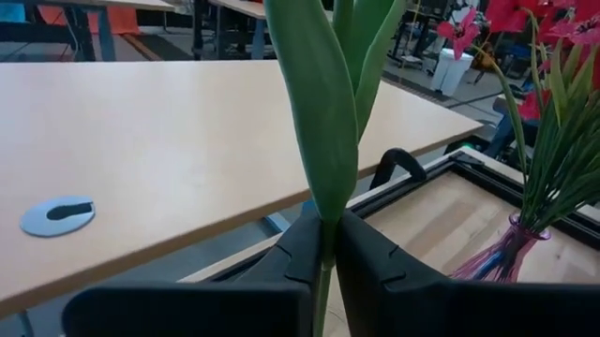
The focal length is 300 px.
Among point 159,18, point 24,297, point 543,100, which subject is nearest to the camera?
point 543,100

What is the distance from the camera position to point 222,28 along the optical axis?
9.938ft

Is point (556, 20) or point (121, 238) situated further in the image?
point (121, 238)

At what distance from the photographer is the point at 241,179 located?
0.508 m

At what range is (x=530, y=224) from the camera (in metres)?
0.266

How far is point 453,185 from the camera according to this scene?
2.001 ft

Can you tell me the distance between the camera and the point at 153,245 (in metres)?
0.364

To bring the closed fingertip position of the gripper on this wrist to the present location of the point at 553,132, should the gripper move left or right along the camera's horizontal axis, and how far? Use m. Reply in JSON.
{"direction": "right", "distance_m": 0.179}

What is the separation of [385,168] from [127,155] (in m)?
0.480

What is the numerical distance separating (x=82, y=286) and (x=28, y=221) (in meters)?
0.118

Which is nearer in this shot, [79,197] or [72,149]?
[79,197]

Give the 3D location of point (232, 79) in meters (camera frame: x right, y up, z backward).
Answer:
(-0.213, 0.284, -0.936)

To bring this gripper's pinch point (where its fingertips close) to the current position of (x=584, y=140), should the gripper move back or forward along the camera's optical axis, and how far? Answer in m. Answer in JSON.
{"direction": "forward", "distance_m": 0.098}

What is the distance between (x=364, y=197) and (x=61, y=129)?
0.545 meters

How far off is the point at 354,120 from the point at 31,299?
0.374 meters

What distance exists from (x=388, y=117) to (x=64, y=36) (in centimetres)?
250.7

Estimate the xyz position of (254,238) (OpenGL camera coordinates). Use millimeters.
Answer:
(-70, -99, -446)

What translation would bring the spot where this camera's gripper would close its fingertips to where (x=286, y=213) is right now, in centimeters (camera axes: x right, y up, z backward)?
(-3.6, -5.1, -39.0)

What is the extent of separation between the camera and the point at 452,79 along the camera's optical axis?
14.124 ft

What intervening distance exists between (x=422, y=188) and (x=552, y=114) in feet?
1.203

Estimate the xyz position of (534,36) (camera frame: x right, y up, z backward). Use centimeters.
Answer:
(17.1, 9.9, -22.1)

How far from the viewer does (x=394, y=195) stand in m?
0.522

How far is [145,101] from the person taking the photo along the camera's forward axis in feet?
2.280

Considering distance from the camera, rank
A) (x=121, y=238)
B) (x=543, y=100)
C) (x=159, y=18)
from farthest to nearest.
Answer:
(x=159, y=18) > (x=121, y=238) > (x=543, y=100)

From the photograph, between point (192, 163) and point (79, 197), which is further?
point (192, 163)

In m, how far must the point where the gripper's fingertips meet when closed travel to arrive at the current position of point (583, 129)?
0.212

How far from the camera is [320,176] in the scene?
3.78 inches
